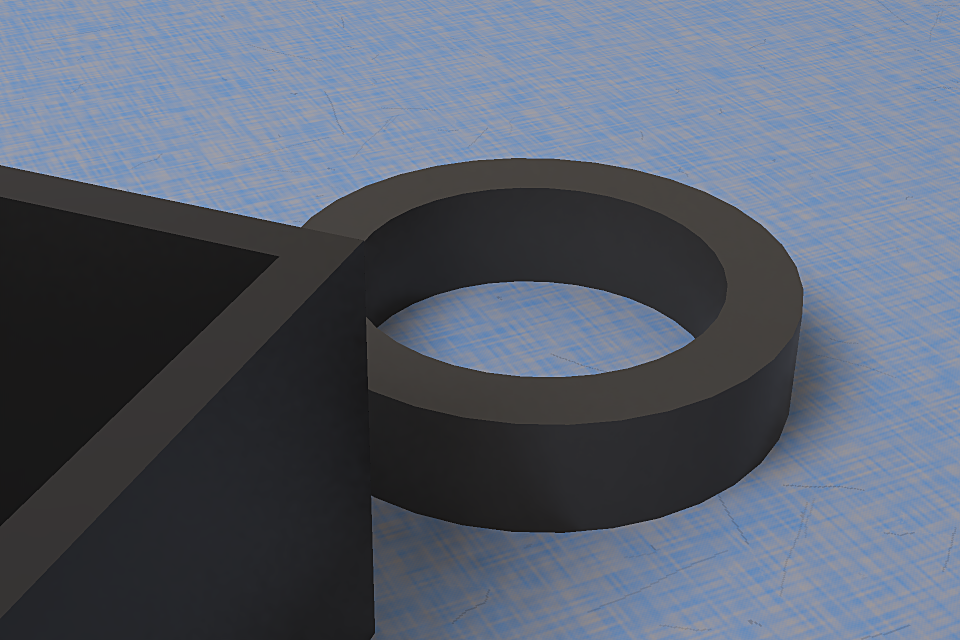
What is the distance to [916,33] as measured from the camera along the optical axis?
50.8 cm

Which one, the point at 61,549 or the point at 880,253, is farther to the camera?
the point at 880,253

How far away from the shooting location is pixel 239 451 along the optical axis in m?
0.211

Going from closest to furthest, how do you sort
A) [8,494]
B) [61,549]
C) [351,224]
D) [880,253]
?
[61,549] < [8,494] < [351,224] < [880,253]

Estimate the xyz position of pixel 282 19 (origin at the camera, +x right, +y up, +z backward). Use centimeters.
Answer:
(-6.2, 9.4, -51.2)

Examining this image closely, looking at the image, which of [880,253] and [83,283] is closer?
[83,283]

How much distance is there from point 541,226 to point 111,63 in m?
0.175

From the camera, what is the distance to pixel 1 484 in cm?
27.8

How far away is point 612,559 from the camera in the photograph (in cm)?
29.1

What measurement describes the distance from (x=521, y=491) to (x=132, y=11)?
0.283 meters

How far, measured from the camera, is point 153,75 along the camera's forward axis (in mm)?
474

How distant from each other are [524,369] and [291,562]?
4.63 inches

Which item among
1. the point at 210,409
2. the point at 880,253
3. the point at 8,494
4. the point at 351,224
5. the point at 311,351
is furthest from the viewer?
the point at 880,253

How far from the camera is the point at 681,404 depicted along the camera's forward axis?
29.1 centimetres

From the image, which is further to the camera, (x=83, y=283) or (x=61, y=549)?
(x=83, y=283)

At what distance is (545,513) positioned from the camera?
0.295 meters

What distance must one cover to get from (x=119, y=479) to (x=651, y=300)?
0.196 meters

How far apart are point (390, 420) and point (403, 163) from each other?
14.5 cm

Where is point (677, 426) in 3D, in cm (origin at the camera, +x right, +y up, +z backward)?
(3.5, -1.9, -29.2)

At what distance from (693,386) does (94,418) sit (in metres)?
0.106

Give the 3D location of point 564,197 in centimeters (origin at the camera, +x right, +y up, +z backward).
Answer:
(1.9, 2.7, -36.3)

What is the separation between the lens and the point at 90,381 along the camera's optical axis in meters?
0.258

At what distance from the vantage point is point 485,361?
0.346 meters
